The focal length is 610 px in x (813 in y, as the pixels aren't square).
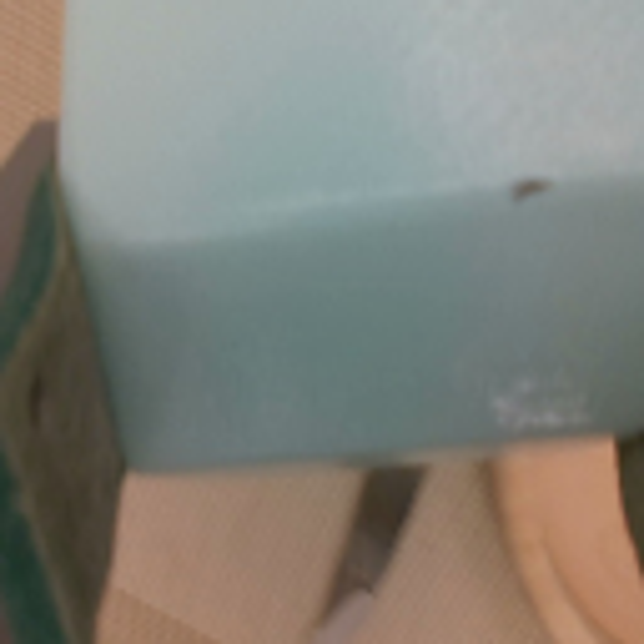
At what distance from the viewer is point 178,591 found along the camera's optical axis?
188 mm

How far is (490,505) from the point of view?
20.0 cm

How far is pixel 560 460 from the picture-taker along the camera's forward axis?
0.616 feet

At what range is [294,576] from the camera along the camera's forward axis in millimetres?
192

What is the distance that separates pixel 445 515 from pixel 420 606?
0.026 m

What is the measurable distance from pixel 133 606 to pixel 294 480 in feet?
0.185

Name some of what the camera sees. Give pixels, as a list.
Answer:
- pale blue cup (329, 228)

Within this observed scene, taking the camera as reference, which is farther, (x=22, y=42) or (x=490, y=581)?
(x=490, y=581)

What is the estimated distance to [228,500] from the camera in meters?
0.183

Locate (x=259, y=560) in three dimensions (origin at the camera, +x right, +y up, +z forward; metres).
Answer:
(-0.019, -0.054, 0.189)

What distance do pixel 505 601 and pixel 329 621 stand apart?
6.2 centimetres

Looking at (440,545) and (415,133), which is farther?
(440,545)

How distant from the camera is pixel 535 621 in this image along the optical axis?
0.214 m

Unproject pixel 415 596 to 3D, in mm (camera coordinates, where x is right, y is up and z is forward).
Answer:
(31, -67, 204)

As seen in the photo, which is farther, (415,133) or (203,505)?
(203,505)

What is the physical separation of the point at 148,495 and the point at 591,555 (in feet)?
0.455

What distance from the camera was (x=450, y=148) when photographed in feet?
0.231

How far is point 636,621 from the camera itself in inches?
8.08
